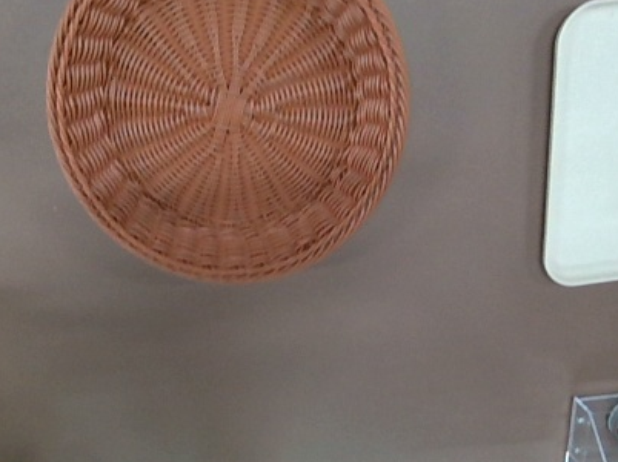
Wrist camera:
Q: Guess how far the point at column 105, row 343 is from the lens. (in inches)
A: Roughly 23.6 in.
Q: Is it more than 41 in from the camera to the reddish-brown woven basket located at column 228, row 95? (Y/N)
A: N
Q: What depth would a depth sensor at the camera report for the point at column 217, row 361, in inches?
A: Depth: 24.3 in.
Q: The point at column 418, row 329 is how far from the camera, in inches?
A: 24.8 in from the camera.
Q: Tell me how far it is between the reddish-brown woven basket located at column 228, row 95 and the point at column 418, row 329. (in inches)
A: I'd say 12.0 in.
